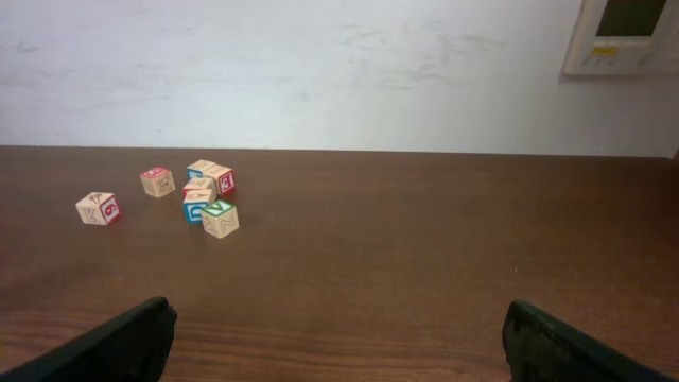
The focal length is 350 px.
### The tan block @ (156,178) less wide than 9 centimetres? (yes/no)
Yes.

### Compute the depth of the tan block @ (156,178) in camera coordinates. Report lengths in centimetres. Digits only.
47.7

